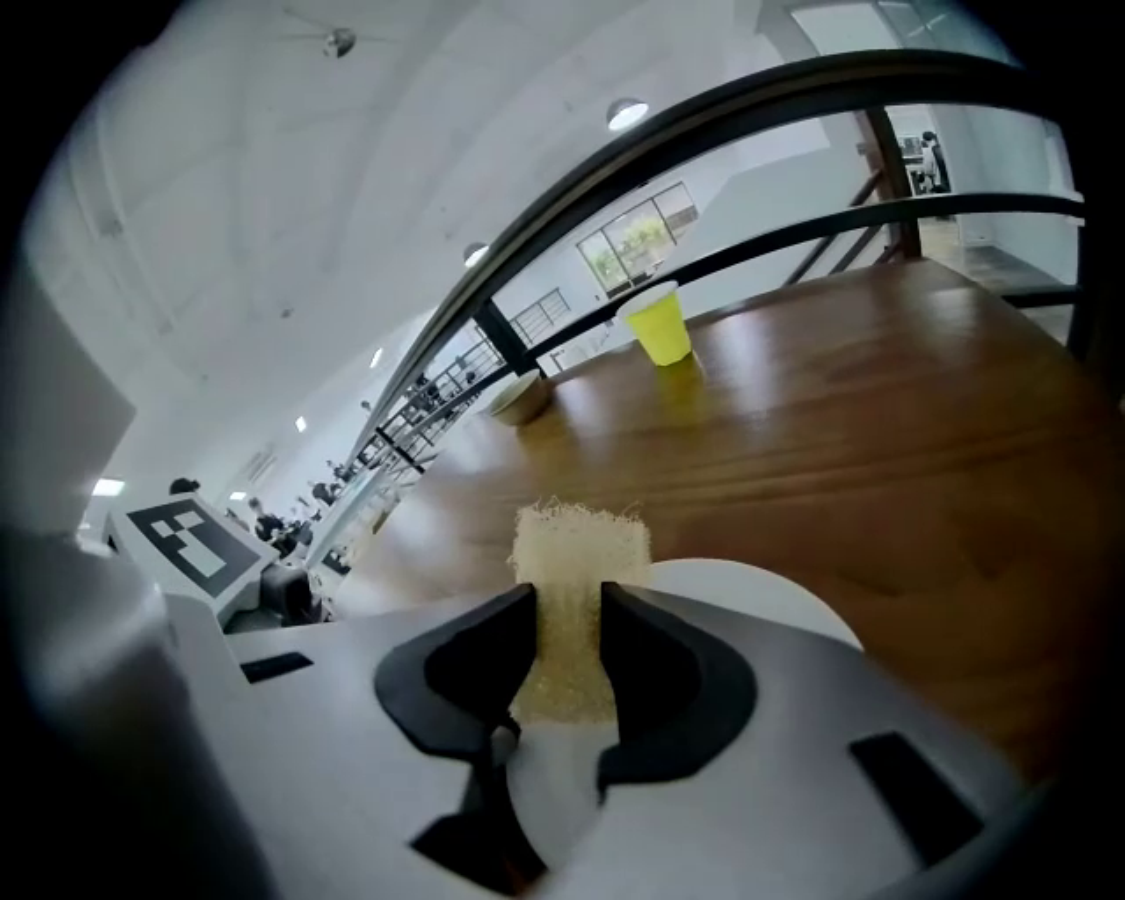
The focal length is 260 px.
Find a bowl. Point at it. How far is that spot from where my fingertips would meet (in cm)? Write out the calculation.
Where the fingertips would meet: pixel (551, 578), depth ~ 10.7 cm
Bowl: pixel (524, 398), depth ~ 40.2 cm
Forward = object depth - fingertip depth = 40.2 - 10.7 = 29.5 cm
Right of the fingertips ~ -6.0 cm
Down from the fingertips ~ -13.8 cm
Straight-line distance = sqrt(forward**2 + right**2 + down**2) = sqrt(29.5**2 + (-6.0)**2 + (-13.8)**2) = 33.1 cm
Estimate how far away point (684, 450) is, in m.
0.18
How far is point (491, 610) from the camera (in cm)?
7.8
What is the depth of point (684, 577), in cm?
11.9
